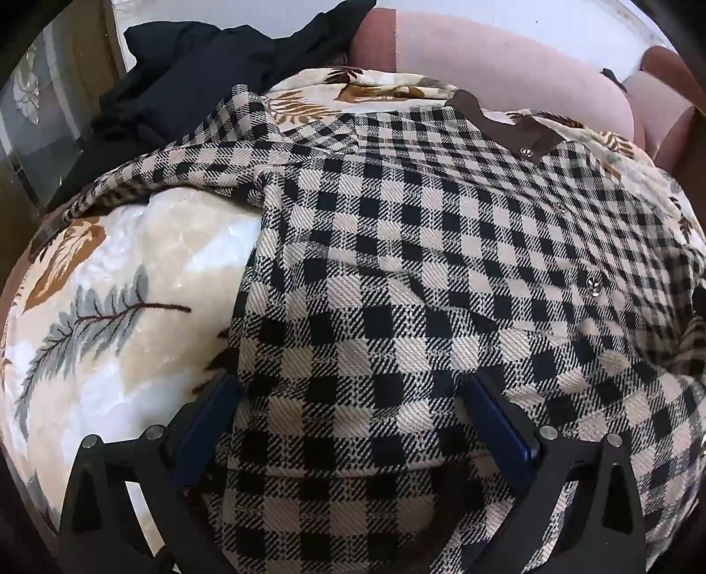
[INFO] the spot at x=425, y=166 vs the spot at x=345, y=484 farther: spot at x=425, y=166
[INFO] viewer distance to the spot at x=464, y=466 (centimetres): 8.7
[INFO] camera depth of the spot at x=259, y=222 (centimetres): 16.7
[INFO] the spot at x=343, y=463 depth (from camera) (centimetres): 8.9
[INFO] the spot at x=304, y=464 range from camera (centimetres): 8.9
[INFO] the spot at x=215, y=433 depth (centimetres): 8.0
